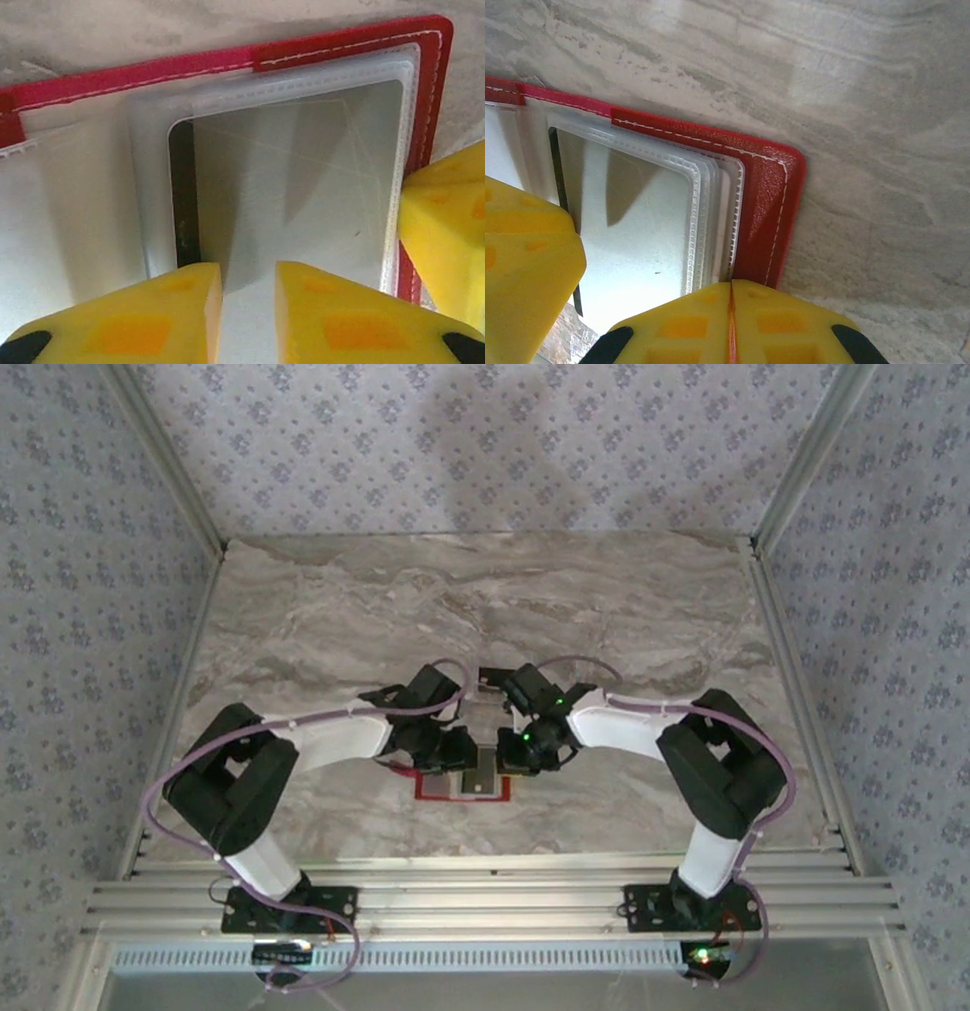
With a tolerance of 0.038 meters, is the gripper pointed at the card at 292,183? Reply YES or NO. YES.
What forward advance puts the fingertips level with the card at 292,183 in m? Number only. 0.012
